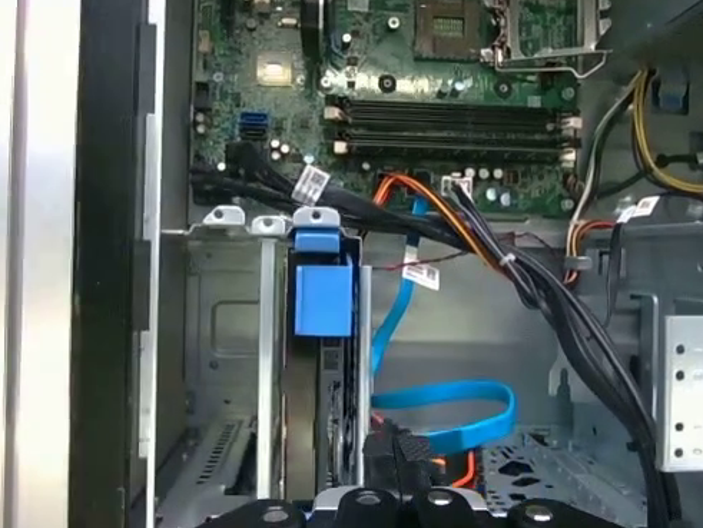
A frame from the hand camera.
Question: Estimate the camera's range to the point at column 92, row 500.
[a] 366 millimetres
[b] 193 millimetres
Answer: b

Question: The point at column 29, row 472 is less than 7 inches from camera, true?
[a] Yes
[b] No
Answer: b

